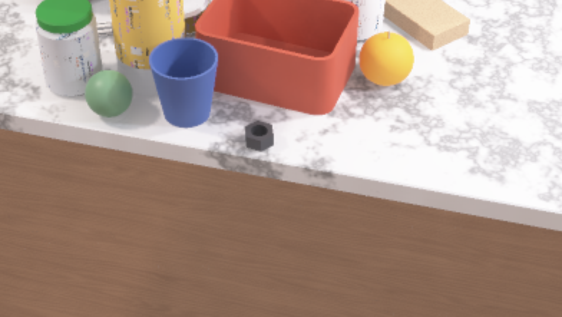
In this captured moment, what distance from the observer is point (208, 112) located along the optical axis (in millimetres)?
1231

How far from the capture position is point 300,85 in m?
1.221

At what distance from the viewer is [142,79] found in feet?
4.119

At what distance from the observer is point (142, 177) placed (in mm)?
2518

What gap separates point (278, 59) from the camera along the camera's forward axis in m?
1.207

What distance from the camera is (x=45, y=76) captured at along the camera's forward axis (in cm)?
126.2

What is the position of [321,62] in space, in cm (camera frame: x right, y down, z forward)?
(4.7, -11.1, 119.0)

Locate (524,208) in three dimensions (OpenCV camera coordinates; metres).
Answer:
(0.266, 0.055, 1.139)

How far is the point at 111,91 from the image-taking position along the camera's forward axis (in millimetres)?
1200

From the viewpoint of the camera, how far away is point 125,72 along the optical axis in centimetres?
126.1

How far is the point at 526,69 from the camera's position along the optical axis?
4.314 feet
